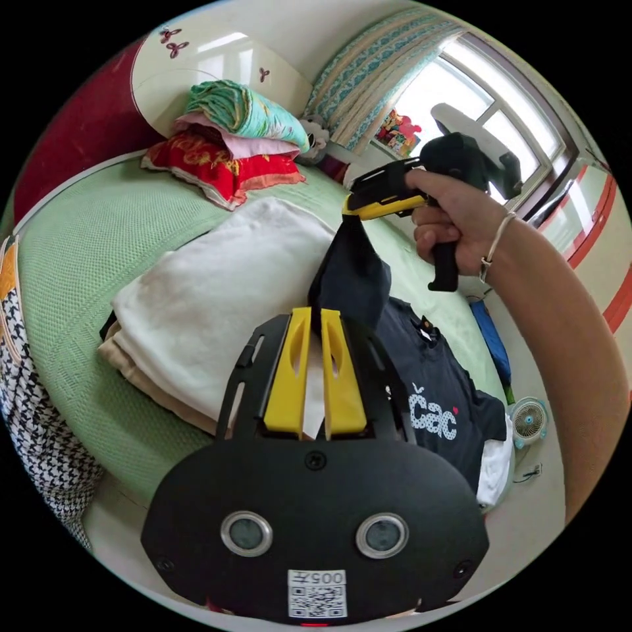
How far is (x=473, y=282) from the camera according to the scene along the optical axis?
4.521ft

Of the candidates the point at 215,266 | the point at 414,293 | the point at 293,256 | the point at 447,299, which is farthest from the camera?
the point at 447,299

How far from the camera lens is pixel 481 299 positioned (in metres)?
1.342

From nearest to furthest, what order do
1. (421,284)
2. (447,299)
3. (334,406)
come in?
(334,406), (421,284), (447,299)

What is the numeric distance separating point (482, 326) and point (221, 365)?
172.2 cm

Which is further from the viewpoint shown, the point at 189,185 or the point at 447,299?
the point at 447,299

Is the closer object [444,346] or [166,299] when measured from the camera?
[166,299]

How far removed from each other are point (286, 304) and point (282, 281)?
28mm

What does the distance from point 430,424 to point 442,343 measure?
291 mm

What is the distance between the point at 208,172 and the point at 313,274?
470mm

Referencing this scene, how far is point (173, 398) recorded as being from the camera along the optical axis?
0.127 meters

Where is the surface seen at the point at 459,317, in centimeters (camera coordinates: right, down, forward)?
(85.4, -1.9, 92.9)

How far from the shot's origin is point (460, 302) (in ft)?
3.848

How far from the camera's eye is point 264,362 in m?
0.083

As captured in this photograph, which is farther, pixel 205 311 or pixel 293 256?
pixel 293 256

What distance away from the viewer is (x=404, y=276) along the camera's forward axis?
727mm

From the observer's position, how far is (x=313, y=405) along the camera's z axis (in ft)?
0.643

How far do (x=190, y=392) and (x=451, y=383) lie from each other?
2.054 feet

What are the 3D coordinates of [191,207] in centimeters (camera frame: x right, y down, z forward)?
(-29.6, -26.5, 32.5)

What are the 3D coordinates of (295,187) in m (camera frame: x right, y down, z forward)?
(-0.100, -0.592, 0.703)

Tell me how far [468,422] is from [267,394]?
0.630 m

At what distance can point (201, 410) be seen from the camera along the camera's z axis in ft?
0.428

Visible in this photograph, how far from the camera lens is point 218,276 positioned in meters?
0.165
